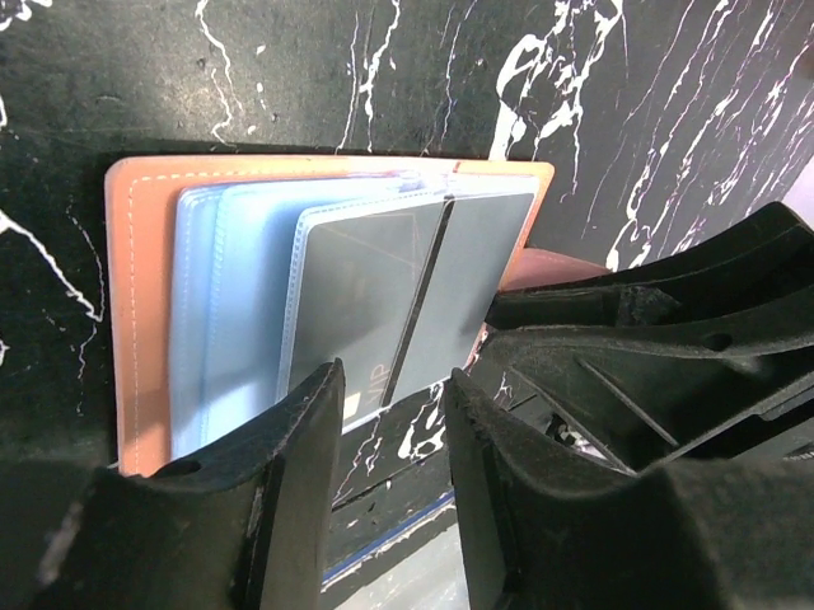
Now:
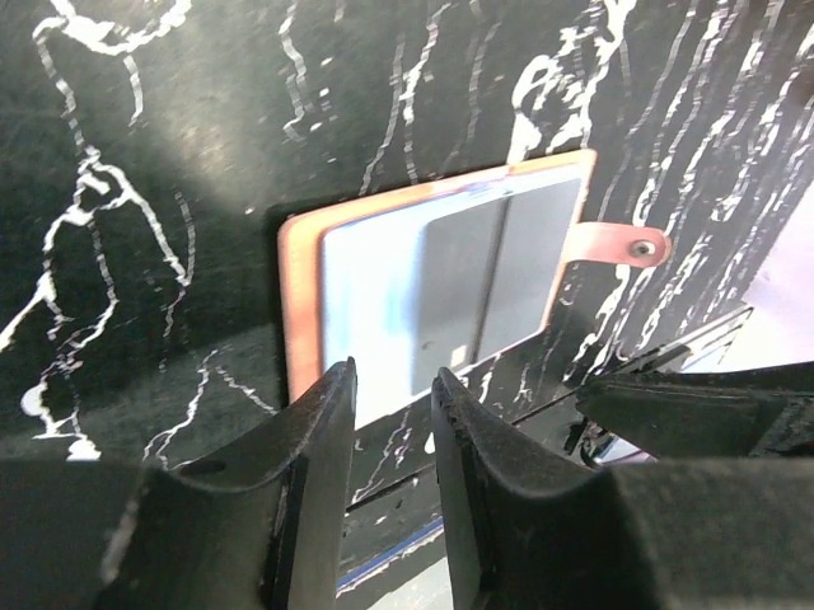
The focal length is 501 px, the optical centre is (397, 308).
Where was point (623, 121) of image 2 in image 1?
[621, 106]
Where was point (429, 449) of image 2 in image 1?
[402, 454]
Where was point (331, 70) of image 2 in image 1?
[267, 60]
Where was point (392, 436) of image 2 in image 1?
[361, 446]
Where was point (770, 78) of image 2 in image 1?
[779, 52]
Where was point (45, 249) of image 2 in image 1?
out of view
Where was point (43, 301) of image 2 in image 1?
out of view
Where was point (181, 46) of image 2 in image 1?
[55, 34]
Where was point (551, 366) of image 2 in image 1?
hidden
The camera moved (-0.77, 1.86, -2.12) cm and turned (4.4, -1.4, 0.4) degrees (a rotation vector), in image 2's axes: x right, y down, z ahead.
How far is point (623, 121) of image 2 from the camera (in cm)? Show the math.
Same point in image 1: (621, 106)
Lens distortion: small
With the camera's turn undone = (621, 106) rotated by (-4.4, 1.4, -0.4) degrees = (628, 146)
Disparity in y = 146 - 121 = 25 px
Pixels from centre = 146 - 308 = -162 px
Depth = (focal length * move down - pixels from centre * move ahead) / disparity = (501 * 1.86 - (-162) * (-2.12)) / 25 = (931.86 - 343.44) / 25 = 588.42 / 25 = 23.5 cm
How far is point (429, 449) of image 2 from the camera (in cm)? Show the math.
Same point in image 1: (402, 454)
Lens distortion: small
With the camera's turn undone = (402, 454) rotated by (-4.4, 1.4, -0.4) degrees = (416, 497)
Disparity in y = 497 - 449 = 48 px
Pixels from centre = 497 - 308 = 189 px
Depth = (focal length * move down - pixels from centre * move ahead) / disparity = (501 * 1.86 - 189 * (-2.12)) / 48 = (931.86 - (-400.68)) / 48 = 1332.54 / 48 = 27.8 cm
